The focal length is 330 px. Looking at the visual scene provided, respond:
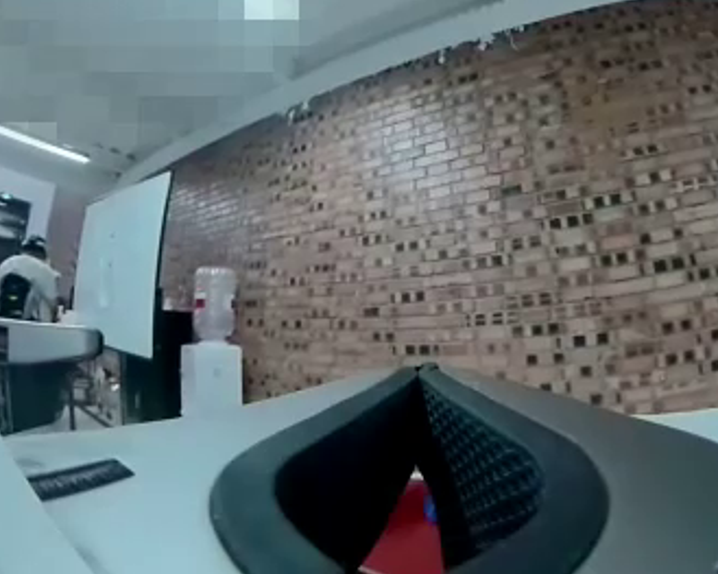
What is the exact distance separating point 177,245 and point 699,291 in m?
3.987

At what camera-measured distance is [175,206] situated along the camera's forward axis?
3.325 metres

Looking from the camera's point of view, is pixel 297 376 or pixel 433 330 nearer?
pixel 433 330

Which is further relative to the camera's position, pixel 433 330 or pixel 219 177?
pixel 219 177

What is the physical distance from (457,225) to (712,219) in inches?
50.35

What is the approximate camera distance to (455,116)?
1.681 metres

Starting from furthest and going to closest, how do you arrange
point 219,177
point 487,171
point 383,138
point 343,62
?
1. point 219,177
2. point 343,62
3. point 383,138
4. point 487,171

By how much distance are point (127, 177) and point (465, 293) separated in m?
5.063

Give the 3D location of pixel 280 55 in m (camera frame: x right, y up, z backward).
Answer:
(-0.783, 1.992, -2.460)

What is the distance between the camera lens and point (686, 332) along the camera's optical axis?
1066 mm

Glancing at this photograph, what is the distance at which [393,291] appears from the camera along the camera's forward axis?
6.116ft

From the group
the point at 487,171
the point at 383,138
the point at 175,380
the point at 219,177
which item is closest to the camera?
the point at 487,171

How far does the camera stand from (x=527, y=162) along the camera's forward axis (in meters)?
1.451

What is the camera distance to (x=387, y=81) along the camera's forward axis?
1963mm

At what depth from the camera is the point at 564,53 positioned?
1.305m

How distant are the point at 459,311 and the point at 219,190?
2.392m

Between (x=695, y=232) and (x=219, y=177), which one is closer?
(x=695, y=232)

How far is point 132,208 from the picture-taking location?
191.2cm

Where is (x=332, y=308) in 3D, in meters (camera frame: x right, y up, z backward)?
(-0.161, -0.135, -2.091)

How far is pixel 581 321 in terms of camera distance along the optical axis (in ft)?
4.350

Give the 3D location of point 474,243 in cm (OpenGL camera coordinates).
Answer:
(58.8, 20.9, -160.8)

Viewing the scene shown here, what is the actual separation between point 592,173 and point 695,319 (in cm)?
84.7

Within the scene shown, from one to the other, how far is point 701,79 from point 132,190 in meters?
3.441
